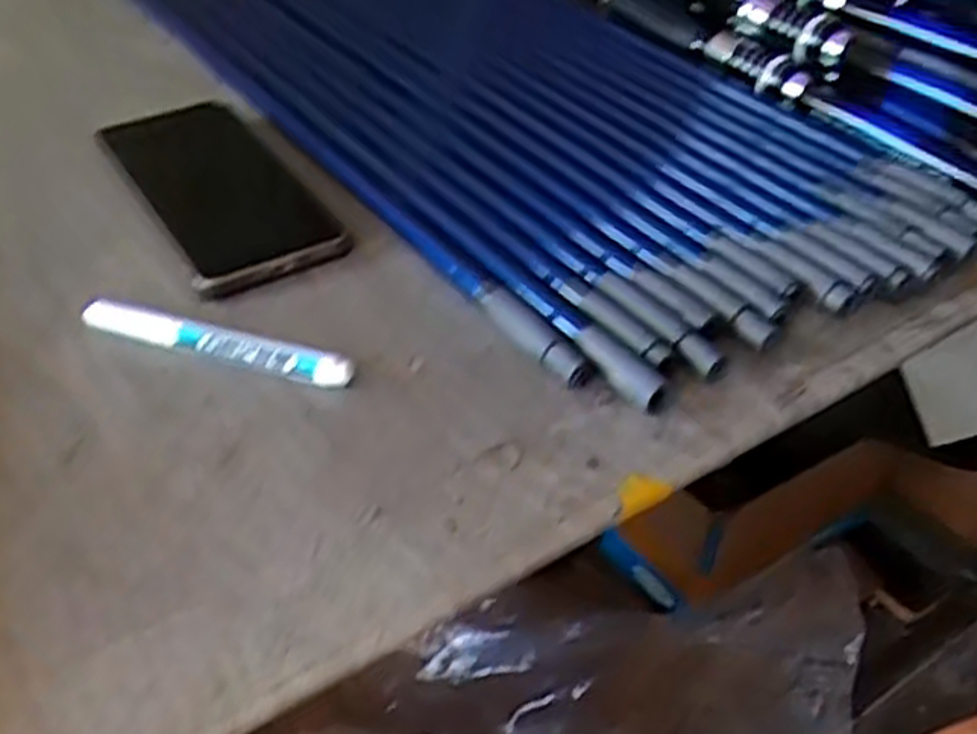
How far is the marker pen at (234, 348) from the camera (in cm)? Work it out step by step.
Edge pixels: (83, 311), (352, 376)
Real span parallel to the image plane ~ 11.5 cm
Apparent span = sqrt((352 - 83)**2 + (376 - 311)**2) = 277 px
Focal length ~ 980 px
Distance = focal length * real span / apparent span = 980 * 11.5 / 277 = 40.7 cm
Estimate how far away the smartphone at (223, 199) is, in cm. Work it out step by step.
Edge pixels: (97, 135), (352, 246)
Real span parallel to the image plane ~ 14.0 cm
Apparent span = sqrt((352 - 97)**2 + (246 - 135)**2) = 278 px
Distance = focal length * real span / apparent span = 980 * 14.0 / 278 = 49.4 cm
